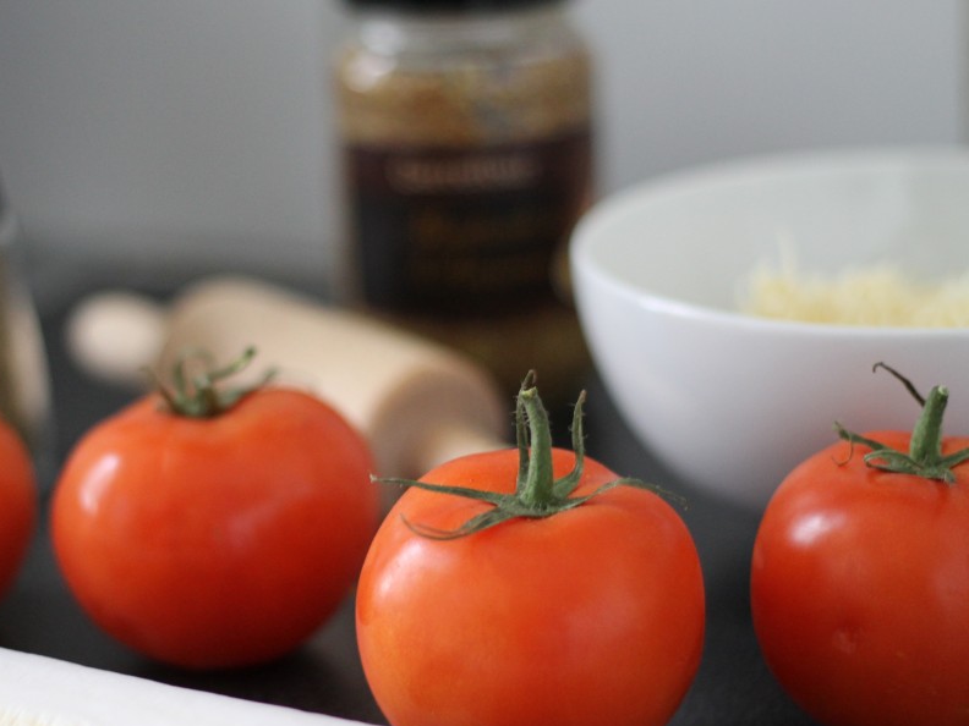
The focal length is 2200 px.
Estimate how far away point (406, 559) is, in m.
0.450
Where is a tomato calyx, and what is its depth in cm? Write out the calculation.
Location: (530, 474)
Edge pixels: (409, 527), (585, 447)
Apparent size = √((585 − 409)² + (527 − 447)²) = 193 px
Real size ≈ 3.9 cm
Distance = focal length × real size / apparent size = 2200 × 3.9 / 193 = 44.5 cm
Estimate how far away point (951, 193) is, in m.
0.615
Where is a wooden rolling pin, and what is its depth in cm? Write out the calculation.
Location: (311, 358)
Edge pixels: (78, 306), (507, 418)
Apparent size = √((507 − 78)² + (418 − 306)²) = 443 px
Real size ≈ 13.1 cm
Distance = focal length × real size / apparent size = 2200 × 13.1 / 443 = 65.1 cm
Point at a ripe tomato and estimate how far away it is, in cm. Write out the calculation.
Location: (534, 606)
Edge pixels: (360, 579), (702, 636)
Apparent size = √((702 − 360)² + (636 − 579)²) = 347 px
Real size ≈ 7.0 cm
Distance = focal length × real size / apparent size = 2200 × 7.0 / 347 = 44.4 cm
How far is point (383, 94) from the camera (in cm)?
66.2
